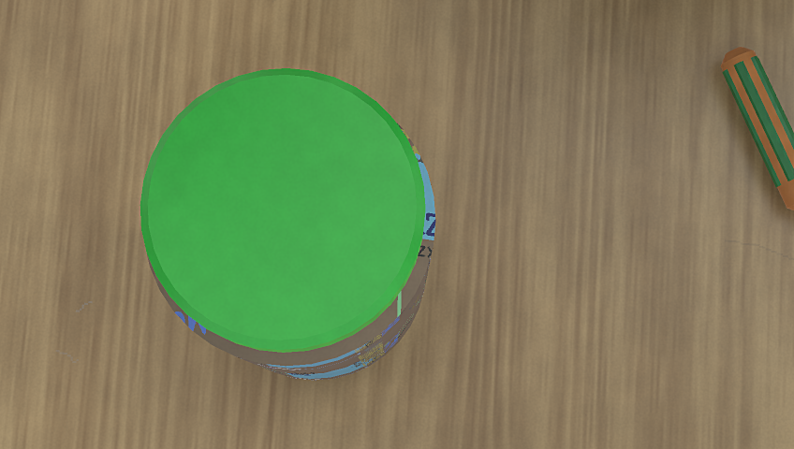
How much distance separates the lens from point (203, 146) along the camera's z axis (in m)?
0.296

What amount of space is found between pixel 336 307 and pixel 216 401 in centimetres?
13.9

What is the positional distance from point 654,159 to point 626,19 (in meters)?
0.047

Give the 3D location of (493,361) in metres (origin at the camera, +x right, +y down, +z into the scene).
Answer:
(0.030, 0.043, 0.420)

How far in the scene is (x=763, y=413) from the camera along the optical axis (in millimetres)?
418

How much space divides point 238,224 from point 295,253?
0.014m

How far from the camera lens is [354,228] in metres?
0.294

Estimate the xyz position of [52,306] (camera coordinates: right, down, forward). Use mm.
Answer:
(-108, 26, 423)

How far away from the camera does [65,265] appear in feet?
1.393

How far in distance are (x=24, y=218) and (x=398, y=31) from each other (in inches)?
5.24

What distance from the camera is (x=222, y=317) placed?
11.46 inches

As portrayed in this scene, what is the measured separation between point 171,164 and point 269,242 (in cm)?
2.8

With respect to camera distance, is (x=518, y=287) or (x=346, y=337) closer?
(x=346, y=337)

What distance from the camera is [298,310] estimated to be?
0.955 feet

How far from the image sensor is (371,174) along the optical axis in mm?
296

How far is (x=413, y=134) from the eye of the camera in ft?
1.413

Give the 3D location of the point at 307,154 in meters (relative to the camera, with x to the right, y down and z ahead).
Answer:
(-0.020, -0.015, 0.296)

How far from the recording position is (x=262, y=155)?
29.6cm

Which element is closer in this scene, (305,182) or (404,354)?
(305,182)

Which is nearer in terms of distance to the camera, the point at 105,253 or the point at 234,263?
the point at 234,263
